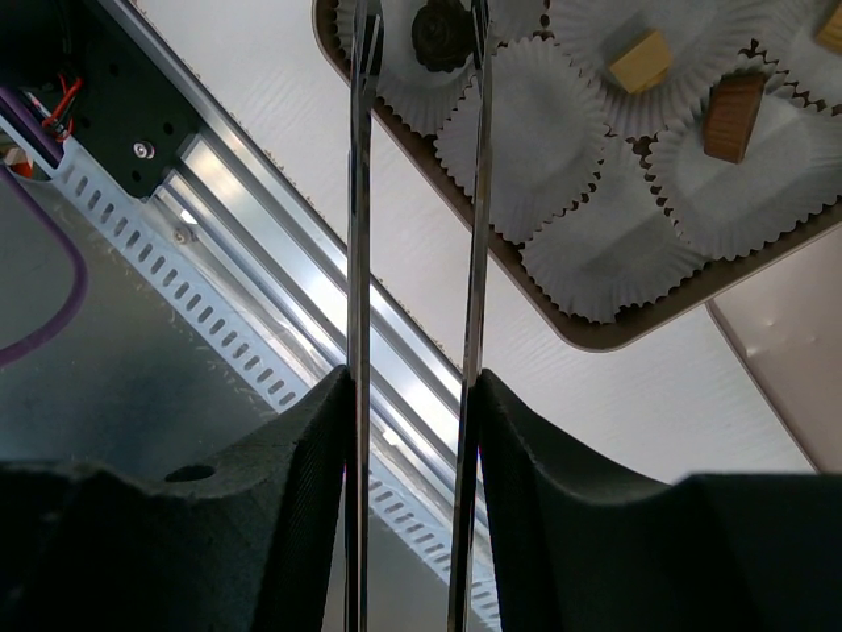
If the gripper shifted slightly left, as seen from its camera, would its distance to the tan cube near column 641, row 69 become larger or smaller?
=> larger
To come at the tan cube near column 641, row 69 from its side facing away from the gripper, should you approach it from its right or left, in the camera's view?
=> right
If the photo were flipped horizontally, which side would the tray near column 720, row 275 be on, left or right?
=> left
